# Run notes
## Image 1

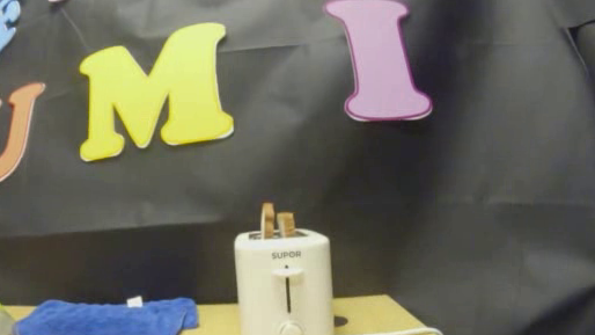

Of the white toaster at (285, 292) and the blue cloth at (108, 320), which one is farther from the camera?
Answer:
blue cloth
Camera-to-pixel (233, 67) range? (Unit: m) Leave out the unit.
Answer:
0.765
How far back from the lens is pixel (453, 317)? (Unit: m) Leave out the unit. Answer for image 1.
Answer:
0.651
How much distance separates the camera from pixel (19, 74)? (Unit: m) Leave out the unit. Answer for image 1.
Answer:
0.875
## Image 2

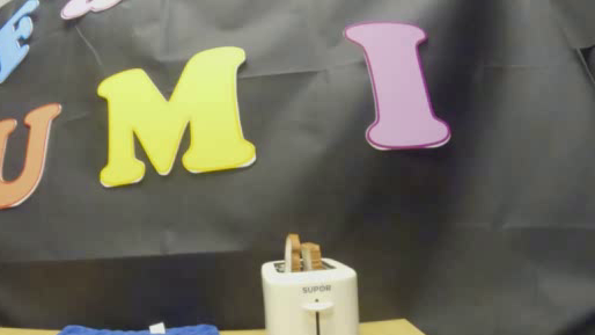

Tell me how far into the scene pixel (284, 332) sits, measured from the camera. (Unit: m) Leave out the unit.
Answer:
0.448
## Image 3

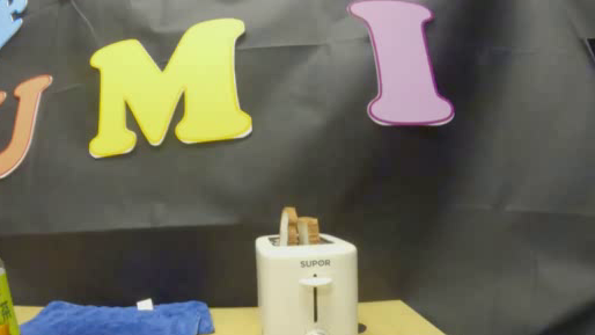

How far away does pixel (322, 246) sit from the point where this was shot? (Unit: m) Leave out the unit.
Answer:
0.475
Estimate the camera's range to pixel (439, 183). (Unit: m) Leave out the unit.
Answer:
0.683
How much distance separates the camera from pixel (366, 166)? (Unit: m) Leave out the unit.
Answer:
0.694
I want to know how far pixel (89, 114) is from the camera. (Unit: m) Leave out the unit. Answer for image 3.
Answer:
0.785
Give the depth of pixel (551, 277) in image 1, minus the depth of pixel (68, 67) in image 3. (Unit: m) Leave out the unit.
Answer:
-0.222
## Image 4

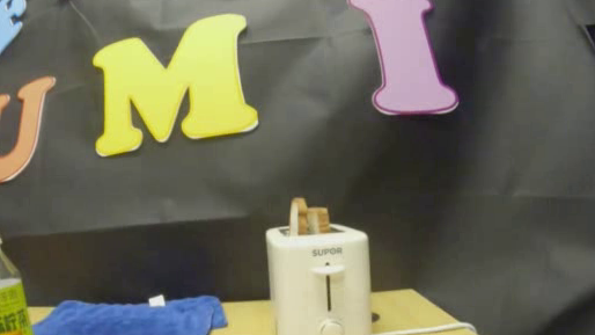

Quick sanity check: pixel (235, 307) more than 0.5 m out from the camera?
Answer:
yes
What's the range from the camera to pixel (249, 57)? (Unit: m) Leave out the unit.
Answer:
0.752
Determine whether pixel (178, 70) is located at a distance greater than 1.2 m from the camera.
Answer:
no
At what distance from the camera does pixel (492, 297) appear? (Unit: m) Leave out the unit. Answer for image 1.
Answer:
0.637
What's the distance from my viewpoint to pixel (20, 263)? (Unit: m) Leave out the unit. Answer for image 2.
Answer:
0.760
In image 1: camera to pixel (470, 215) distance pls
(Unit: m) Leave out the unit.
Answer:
0.673
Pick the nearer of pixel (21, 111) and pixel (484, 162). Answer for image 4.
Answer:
pixel (484, 162)
